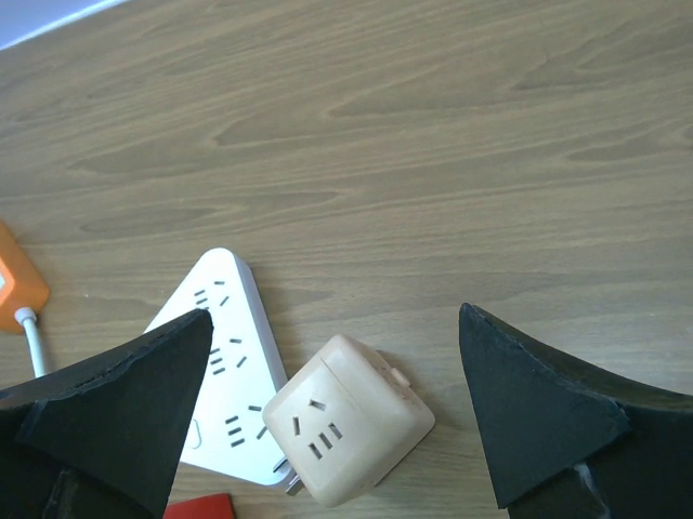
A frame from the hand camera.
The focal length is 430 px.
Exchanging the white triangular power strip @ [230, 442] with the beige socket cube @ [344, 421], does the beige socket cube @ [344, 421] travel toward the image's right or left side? left
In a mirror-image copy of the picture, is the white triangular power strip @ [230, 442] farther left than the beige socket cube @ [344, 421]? no
